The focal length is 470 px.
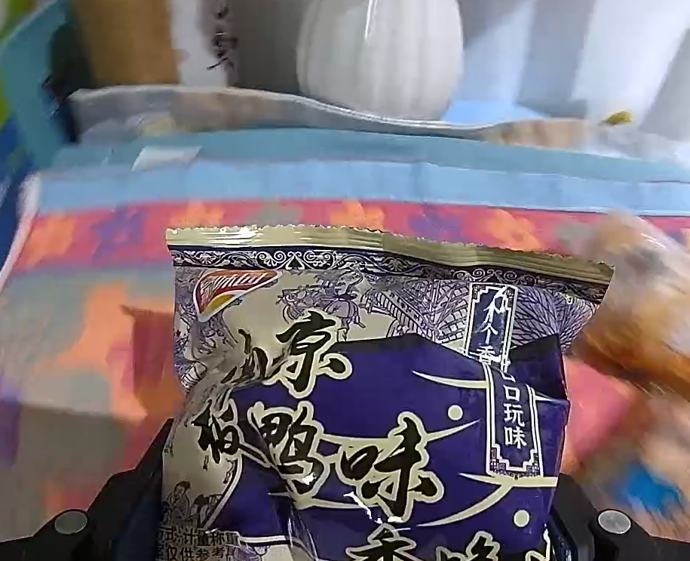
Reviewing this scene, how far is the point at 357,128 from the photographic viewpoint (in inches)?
9.43

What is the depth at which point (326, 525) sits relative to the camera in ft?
0.241

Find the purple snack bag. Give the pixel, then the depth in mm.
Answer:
[376, 436], 80 mm

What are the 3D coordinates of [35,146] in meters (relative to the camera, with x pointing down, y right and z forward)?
(-0.081, -0.180, 0.220)

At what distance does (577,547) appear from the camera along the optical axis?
0.064m

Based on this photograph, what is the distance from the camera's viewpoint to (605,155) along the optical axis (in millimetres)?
258

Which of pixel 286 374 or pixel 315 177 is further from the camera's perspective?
pixel 315 177

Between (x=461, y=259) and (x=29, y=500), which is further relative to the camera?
(x=29, y=500)

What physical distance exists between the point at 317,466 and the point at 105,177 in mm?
208

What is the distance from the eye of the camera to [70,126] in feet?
0.814

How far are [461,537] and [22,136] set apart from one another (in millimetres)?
272

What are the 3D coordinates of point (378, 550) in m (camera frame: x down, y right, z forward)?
(0.047, 0.006, 0.071)

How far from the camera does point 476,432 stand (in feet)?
0.261

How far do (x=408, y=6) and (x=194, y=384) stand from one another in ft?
0.646

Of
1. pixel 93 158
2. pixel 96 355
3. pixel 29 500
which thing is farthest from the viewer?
pixel 93 158

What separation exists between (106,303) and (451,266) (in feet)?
0.487

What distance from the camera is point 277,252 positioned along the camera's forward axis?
10.7 centimetres

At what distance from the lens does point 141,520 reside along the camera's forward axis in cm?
7.2
